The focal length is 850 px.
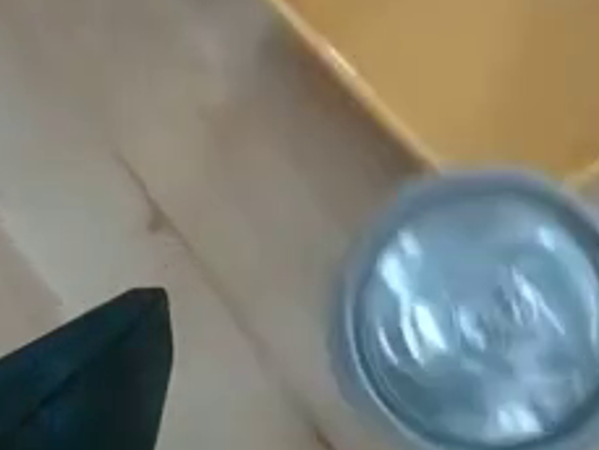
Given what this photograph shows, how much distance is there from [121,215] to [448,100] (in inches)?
4.65

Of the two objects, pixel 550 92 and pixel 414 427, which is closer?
pixel 414 427

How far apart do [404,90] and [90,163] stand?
111 millimetres

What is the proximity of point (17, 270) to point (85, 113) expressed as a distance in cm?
5.8

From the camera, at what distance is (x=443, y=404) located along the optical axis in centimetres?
15.3

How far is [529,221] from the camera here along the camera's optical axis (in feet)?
0.50

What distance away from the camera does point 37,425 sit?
76mm

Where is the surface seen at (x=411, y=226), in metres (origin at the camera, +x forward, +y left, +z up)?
(0.158, -0.021, 0.000)

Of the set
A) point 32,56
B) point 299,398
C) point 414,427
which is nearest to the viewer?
point 414,427

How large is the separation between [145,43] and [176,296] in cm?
9.2

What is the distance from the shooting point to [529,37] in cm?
28.7

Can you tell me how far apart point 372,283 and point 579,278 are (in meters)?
0.04

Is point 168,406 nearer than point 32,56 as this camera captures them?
Yes

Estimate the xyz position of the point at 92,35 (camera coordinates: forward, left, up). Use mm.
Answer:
(313, 73, 68)

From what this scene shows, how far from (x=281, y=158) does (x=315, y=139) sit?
1.3 cm

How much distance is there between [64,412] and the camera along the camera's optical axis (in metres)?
0.08

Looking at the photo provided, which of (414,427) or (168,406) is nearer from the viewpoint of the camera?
(414,427)

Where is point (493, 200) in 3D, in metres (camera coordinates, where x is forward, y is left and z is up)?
(0.155, -0.036, 0.005)

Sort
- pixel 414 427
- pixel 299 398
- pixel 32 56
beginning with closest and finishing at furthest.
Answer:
pixel 414 427, pixel 299 398, pixel 32 56

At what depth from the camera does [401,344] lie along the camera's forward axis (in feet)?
0.51

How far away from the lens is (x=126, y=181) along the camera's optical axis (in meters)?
0.30

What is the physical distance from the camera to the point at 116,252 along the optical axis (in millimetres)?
296

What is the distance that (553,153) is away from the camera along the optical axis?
27.7 centimetres
